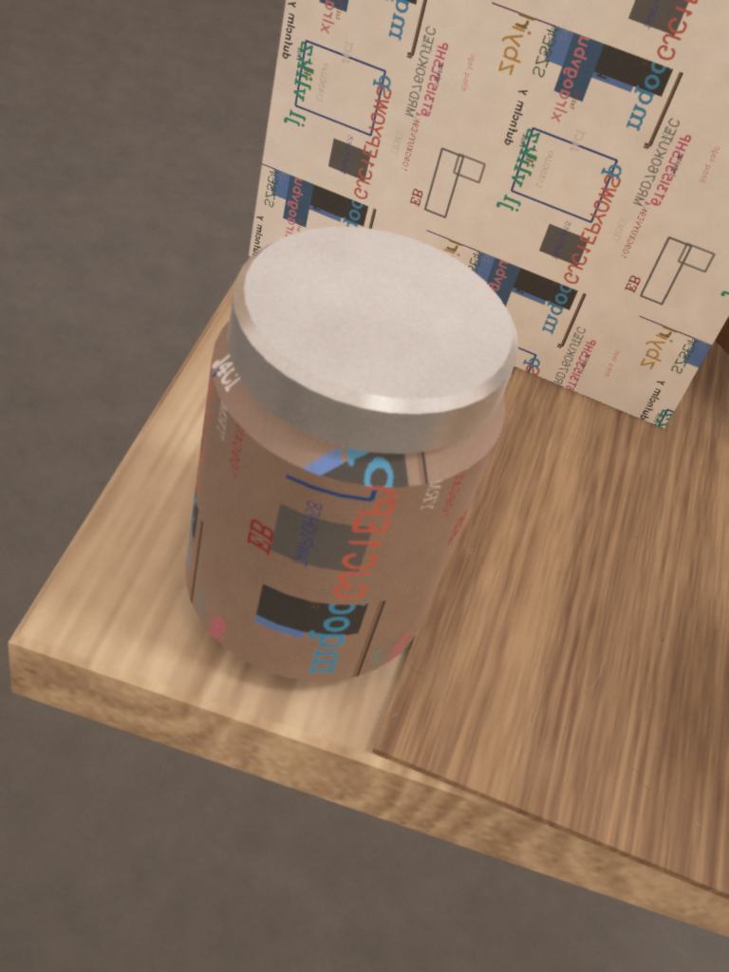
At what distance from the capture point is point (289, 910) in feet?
3.608

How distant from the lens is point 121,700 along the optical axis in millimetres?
267

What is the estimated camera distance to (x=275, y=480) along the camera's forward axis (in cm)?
21.4

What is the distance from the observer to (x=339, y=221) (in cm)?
36.3

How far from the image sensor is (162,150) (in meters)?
2.077

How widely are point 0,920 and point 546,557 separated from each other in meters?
0.931

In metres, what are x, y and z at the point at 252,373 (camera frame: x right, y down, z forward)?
(-0.022, -0.022, 0.206)

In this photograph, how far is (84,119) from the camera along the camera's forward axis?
2098mm

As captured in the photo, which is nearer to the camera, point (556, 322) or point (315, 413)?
point (315, 413)

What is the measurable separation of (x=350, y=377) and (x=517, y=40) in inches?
6.19

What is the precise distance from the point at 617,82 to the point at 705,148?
0.106 ft

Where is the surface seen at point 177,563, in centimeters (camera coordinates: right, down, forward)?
(-5.2, 2.1, 28.7)

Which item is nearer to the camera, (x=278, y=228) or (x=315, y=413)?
(x=315, y=413)

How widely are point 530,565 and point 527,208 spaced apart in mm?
116

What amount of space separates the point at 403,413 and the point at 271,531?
0.147 ft

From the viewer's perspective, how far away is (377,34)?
12.45 inches

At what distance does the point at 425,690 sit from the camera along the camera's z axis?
0.893 ft

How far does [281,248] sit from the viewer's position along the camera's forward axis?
0.224 metres

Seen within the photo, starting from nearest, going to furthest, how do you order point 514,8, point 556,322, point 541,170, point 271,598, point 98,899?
point 271,598 < point 514,8 < point 541,170 < point 556,322 < point 98,899

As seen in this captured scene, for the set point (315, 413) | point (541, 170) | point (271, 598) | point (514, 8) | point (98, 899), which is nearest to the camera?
point (315, 413)

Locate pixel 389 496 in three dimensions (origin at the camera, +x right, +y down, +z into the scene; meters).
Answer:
(0.005, 0.002, 0.212)

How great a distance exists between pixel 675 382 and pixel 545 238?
67 mm

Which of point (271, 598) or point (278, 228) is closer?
point (271, 598)
